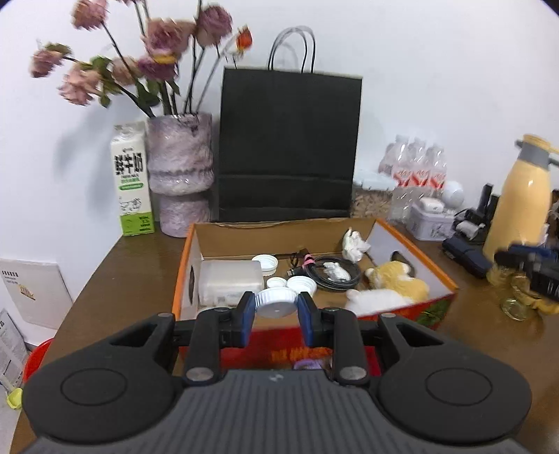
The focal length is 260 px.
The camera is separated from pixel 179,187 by 42.8 cm.
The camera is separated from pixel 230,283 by 31.3 cm.
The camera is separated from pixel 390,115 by 52.2 cm.
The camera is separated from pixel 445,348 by 6.2 cm.
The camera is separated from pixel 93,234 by 57.3 cm.
